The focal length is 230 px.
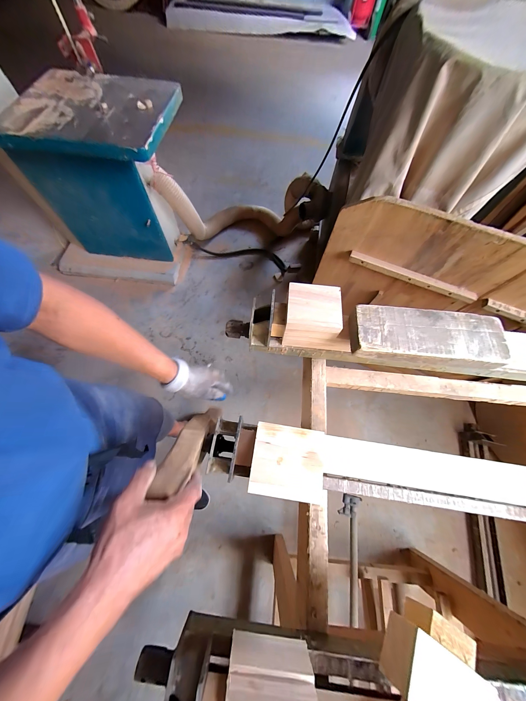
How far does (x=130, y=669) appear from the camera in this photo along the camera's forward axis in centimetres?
83.3

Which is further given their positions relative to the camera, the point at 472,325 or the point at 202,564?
the point at 202,564

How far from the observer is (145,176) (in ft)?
3.847

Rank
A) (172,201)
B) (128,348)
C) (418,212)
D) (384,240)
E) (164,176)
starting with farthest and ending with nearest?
(172,201) → (164,176) → (384,240) → (418,212) → (128,348)

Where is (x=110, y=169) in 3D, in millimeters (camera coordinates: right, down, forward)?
(-725, -861, 1089)

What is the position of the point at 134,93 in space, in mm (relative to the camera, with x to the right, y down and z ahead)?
(-598, -1198, 1066)

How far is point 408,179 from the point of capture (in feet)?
2.278

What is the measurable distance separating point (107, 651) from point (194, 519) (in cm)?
46.2

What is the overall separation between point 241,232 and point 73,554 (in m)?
1.944

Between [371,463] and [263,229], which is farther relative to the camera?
[263,229]

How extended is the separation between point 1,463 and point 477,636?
1.149 m

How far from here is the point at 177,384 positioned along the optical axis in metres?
0.479

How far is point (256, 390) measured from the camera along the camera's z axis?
1359mm

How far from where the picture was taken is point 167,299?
1.644 m

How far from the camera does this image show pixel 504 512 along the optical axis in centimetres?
43.9

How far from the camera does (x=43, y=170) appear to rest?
1130 millimetres

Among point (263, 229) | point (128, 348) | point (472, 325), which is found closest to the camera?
point (128, 348)

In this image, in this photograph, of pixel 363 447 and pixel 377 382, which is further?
pixel 377 382

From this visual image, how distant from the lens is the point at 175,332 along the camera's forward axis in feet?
4.854

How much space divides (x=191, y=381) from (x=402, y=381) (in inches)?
20.62

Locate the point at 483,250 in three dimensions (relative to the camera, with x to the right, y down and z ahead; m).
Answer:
(0.553, -0.250, 0.574)

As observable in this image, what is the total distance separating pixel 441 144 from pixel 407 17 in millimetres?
342

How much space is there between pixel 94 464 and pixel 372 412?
4.337 feet
